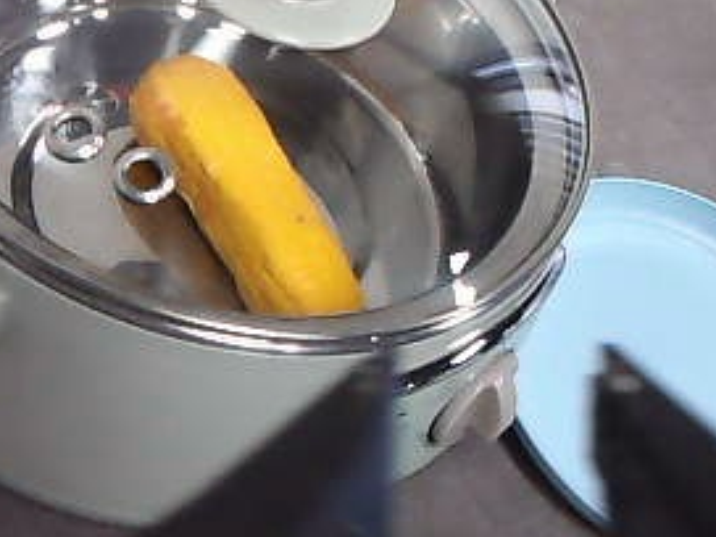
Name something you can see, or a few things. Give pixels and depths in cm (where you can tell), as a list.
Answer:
- corn (246, 182): 41.2 cm
- lid (219, 51)

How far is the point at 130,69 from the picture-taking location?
464mm

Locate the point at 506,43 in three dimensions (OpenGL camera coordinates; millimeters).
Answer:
(56, 86, -447)

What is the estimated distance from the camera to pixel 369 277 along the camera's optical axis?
1.515 ft

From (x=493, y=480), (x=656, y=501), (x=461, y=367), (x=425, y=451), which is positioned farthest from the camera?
(x=493, y=480)

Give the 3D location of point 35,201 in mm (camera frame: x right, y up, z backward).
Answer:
(-111, 24, -432)

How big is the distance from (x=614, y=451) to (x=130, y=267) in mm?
338

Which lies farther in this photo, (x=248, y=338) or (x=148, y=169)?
(x=148, y=169)

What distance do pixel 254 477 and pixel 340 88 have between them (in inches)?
15.82

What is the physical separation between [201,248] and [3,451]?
0.096m

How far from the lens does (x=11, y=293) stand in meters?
0.325

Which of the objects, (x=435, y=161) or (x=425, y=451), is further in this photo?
(x=435, y=161)

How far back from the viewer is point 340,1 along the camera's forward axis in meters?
0.358

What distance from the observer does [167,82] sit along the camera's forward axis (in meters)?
0.431

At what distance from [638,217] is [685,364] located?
0.079m

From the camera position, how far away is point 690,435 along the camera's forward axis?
0.106m

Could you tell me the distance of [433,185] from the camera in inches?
19.11

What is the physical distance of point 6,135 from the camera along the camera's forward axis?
43.6 cm
